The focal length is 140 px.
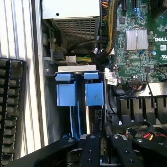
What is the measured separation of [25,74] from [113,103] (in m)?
0.211

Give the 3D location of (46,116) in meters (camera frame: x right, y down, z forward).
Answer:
(-0.041, 0.036, 0.153)

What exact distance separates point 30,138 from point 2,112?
91mm

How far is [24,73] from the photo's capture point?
0.318 metres

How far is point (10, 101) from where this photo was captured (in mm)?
297

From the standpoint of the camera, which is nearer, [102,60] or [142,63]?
[102,60]

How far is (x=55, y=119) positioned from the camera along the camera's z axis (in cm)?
19.9

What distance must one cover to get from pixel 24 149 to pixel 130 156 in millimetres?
339

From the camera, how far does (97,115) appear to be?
170 mm

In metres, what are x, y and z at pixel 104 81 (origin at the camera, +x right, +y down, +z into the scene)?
(0.025, -0.003, 0.161)

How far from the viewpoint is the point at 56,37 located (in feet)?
0.621

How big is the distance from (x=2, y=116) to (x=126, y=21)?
339mm

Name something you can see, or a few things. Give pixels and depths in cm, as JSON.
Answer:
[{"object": "blue drive carriers", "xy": [94, 94], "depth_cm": 16.2}]

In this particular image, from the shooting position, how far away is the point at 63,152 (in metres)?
0.093

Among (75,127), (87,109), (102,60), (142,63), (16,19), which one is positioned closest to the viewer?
(87,109)

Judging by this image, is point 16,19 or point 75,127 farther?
point 16,19

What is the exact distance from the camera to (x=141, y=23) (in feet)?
0.943

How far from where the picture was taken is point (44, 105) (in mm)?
152
